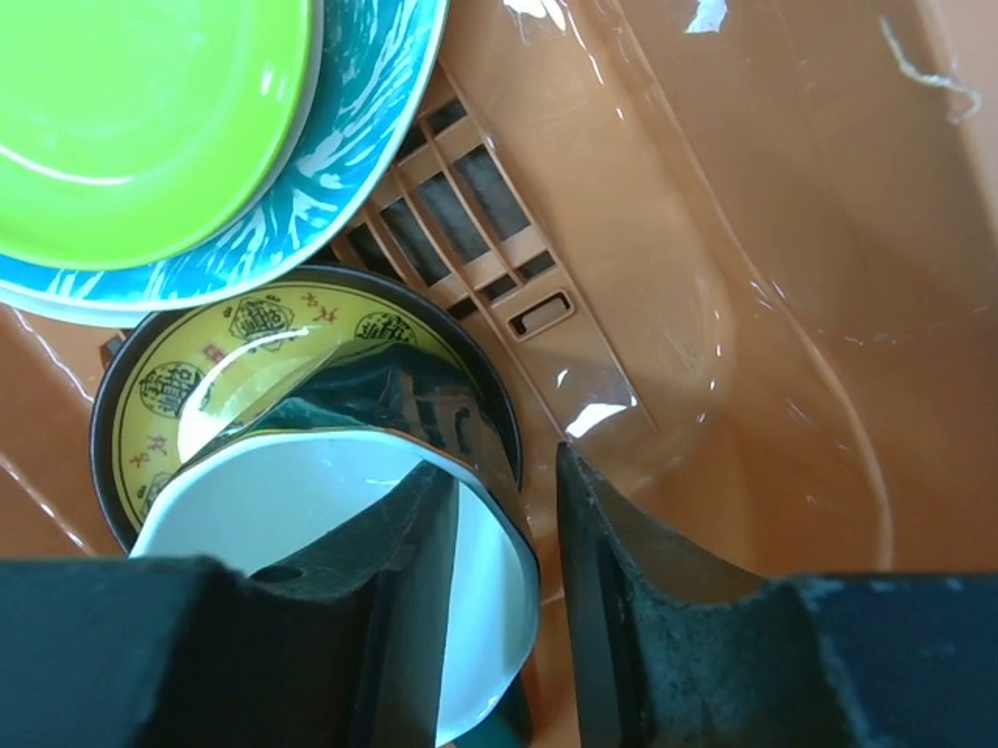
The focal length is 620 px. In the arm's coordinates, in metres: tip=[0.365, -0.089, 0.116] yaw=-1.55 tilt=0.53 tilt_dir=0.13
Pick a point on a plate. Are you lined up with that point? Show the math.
Plate: at (147, 109)
Spot straight below the gripper: (505, 457)
Error right in the image ~ -0.097 m
Error up in the image ~ 0.081 m
Image right, in the arm's axes = (cos(yaw), sin(yaw)) = (cos(-1.55), sin(-1.55)) = (0.021, -1.000)
Image up, in the arm's axes = (-sin(yaw), cos(yaw)) = (1.000, 0.021)
Move = error right * image right + error up * image up = -0.097 * (0.021, -1.000) + 0.081 * (1.000, 0.021) = (0.079, 0.099) m
Goal = tip + move = (0.365, -0.089) + (0.079, 0.099) = (0.444, 0.010) m
Distance to move = sqrt(0.079**2 + 0.099**2) = 0.127 m
Lined up (within 0.02 m)? 0.127 >= 0.02, so no
